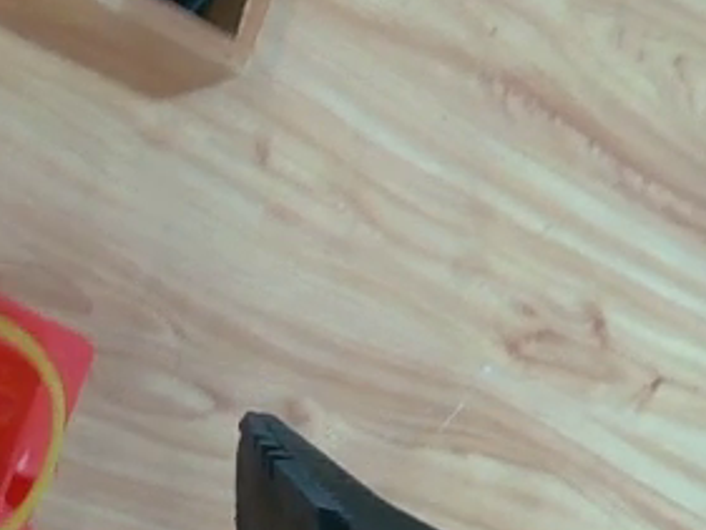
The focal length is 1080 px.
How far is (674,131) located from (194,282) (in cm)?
22.7

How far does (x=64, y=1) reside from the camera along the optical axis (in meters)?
0.264

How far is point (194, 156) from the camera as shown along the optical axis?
0.329 metres

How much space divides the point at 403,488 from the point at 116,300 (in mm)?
126

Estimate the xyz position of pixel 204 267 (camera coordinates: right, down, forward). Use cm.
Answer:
(-4.6, 0.1, 33.0)

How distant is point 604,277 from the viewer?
0.443 meters

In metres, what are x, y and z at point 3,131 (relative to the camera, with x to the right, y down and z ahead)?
(-0.096, -0.038, 0.289)

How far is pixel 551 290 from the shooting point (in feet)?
1.394

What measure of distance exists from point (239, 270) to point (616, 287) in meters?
0.170

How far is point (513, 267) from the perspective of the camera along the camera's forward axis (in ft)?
1.354

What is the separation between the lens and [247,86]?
1.122 ft

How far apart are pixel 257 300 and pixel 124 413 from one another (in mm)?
57

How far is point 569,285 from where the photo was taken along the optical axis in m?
0.430

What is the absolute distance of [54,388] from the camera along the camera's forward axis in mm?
215

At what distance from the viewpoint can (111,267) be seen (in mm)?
310

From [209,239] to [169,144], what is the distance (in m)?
0.032

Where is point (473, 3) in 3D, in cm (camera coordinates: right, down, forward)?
(3.9, -9.1, 40.4)

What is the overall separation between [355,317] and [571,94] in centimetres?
12.9

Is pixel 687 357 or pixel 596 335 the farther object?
pixel 687 357
